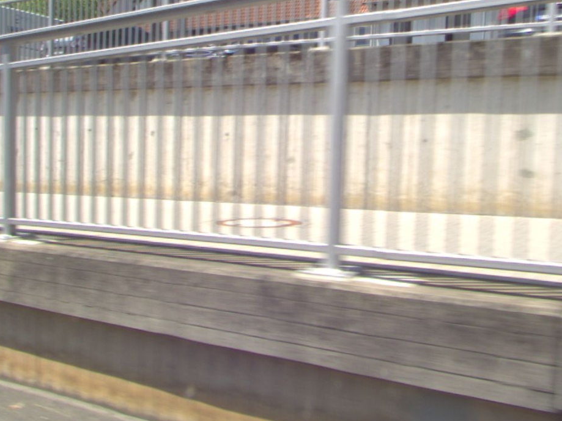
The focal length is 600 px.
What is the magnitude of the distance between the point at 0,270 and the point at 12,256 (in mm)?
163

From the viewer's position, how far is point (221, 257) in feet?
11.1

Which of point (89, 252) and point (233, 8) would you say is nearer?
point (233, 8)

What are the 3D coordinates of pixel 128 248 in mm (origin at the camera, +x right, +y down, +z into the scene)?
(-913, 219, 3622)

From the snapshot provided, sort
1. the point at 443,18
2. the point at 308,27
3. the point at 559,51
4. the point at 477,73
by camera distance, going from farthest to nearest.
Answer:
the point at 477,73, the point at 559,51, the point at 308,27, the point at 443,18

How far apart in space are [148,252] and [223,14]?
1.43 metres

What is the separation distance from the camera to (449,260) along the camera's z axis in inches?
129

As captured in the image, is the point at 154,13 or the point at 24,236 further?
the point at 24,236

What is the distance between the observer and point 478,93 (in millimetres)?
5761

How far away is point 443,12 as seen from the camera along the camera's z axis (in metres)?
2.38

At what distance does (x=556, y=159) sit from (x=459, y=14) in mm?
3642

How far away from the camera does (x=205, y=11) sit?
2.96 metres

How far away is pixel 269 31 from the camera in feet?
9.16

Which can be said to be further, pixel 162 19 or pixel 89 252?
pixel 89 252

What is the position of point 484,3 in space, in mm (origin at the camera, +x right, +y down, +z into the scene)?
(786, -770, 2281)

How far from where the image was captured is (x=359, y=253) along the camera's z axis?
3429mm

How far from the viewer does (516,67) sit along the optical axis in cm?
546

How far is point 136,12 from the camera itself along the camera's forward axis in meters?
3.13

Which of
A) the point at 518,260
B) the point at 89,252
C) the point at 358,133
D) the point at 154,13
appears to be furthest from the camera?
the point at 358,133

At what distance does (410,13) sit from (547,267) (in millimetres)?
1503

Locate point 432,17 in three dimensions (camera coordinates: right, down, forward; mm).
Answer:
(609, -751, 2387)

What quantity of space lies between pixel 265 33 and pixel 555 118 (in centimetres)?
367

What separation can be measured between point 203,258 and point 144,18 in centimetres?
131
